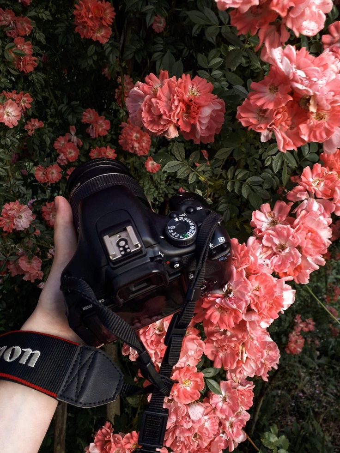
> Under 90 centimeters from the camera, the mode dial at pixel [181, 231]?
Yes.
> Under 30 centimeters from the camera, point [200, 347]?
No.
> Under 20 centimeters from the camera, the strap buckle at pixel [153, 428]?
No.
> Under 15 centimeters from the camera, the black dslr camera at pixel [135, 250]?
No.
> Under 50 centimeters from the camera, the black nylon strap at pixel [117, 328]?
Yes.
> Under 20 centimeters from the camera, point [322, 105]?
No.
